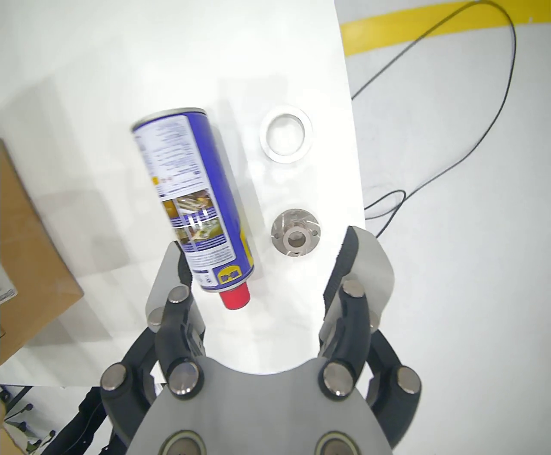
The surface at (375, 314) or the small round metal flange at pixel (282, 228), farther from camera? The small round metal flange at pixel (282, 228).
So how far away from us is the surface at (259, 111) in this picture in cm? 20 cm.
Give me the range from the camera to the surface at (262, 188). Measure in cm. 23 cm.
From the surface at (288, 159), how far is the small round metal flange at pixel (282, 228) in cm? 7 cm.
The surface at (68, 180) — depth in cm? 25 cm.
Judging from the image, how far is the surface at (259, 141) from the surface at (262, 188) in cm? 5 cm.
